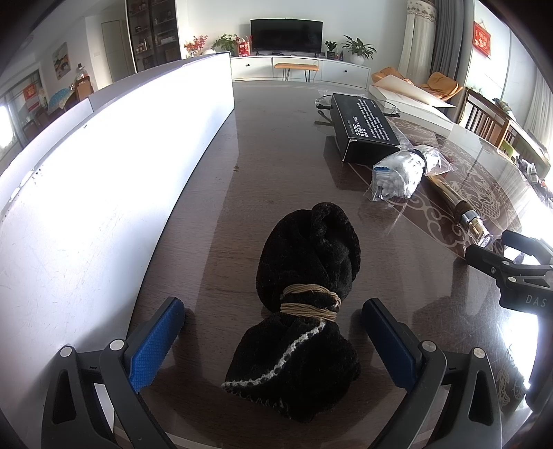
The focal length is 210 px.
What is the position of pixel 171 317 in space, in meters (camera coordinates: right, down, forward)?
(-0.052, 0.041, 0.095)

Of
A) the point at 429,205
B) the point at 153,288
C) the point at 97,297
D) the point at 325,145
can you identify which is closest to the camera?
the point at 97,297

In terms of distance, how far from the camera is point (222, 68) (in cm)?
21.2

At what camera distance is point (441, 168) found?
0.17 m

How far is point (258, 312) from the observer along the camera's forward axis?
0.390 ft

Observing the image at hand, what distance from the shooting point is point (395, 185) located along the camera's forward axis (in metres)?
0.15

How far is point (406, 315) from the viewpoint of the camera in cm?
11.3

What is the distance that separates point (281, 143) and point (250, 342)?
8.50 inches

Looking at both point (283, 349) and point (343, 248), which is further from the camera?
point (343, 248)

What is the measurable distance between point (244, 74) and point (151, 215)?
108.28 inches

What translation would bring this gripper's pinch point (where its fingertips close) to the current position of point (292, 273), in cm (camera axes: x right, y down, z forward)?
(0.9, -1.8, -3.6)

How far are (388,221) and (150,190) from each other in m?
0.19

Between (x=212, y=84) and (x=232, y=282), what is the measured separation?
0.22 metres

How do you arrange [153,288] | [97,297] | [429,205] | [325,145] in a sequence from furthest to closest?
[325,145], [429,205], [153,288], [97,297]

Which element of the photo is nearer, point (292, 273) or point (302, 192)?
point (292, 273)

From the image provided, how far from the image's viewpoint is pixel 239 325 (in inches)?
4.49

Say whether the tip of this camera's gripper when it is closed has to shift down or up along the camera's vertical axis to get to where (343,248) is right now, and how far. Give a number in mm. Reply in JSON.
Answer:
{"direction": "up", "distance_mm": 29}

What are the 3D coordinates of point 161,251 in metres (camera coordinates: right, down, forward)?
(-0.083, 0.011, 0.144)

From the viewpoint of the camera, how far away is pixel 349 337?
0.352 feet

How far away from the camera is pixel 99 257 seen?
0.267 ft

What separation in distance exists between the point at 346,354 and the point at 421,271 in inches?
4.11

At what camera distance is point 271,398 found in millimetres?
64

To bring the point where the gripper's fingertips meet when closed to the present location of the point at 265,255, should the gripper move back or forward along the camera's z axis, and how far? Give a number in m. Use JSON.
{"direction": "back", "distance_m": 0.026}

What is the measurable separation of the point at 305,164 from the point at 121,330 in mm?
210

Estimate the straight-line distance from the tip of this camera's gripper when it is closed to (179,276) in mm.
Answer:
63

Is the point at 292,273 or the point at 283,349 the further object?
the point at 292,273

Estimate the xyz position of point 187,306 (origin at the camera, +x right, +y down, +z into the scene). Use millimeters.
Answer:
(-53, 43, 120)
